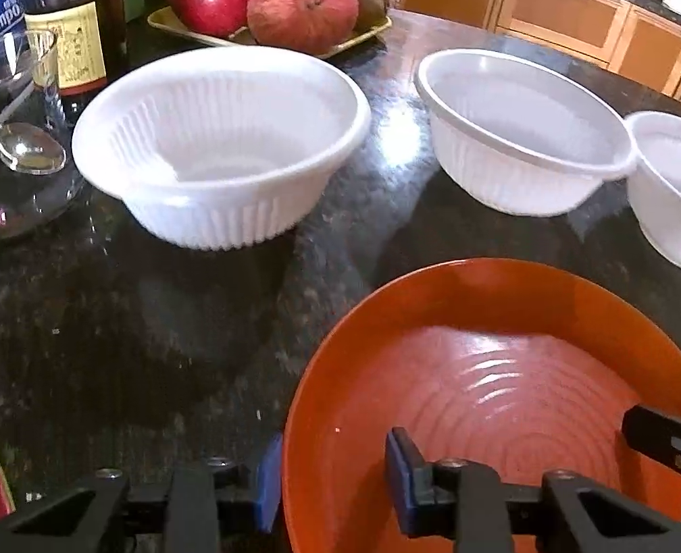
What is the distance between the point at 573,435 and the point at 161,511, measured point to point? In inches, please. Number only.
6.3
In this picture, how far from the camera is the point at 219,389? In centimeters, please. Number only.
19.0
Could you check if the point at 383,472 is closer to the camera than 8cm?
nope
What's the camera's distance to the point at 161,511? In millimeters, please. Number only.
85
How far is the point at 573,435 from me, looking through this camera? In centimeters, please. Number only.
17.9
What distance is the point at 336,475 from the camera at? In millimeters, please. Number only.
160
